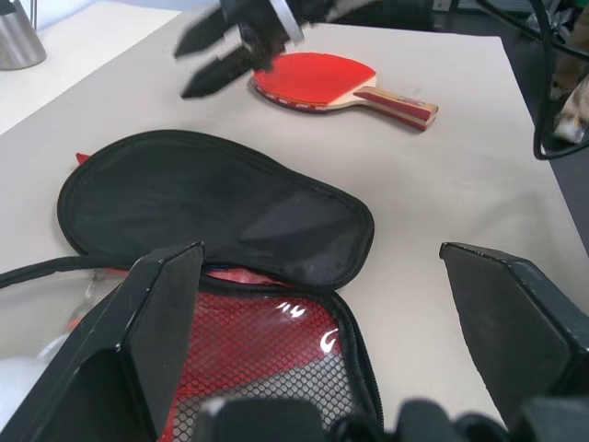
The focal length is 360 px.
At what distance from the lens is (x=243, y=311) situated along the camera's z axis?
23.4 cm

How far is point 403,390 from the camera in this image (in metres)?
0.213

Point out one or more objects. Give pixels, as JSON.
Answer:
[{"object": "table tennis paddle", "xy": [313, 77]}]

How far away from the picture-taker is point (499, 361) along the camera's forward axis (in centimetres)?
7.6

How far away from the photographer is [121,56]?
1.804ft

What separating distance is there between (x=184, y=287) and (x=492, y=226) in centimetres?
29.2

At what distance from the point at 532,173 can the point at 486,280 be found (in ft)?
1.112

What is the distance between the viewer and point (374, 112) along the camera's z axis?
433mm

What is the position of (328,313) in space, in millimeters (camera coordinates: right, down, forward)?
(23, 60, 242)

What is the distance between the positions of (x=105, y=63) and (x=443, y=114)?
482mm

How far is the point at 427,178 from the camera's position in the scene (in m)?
0.349

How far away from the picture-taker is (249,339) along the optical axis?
0.224 m

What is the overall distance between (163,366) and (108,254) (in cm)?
22.5

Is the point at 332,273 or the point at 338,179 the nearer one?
the point at 332,273

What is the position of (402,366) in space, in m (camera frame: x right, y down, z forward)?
(0.067, 0.088, 0.223)

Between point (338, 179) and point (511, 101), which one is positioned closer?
point (338, 179)

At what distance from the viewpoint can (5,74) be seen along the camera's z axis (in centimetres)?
51.7

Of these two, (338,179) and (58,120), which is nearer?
(338,179)
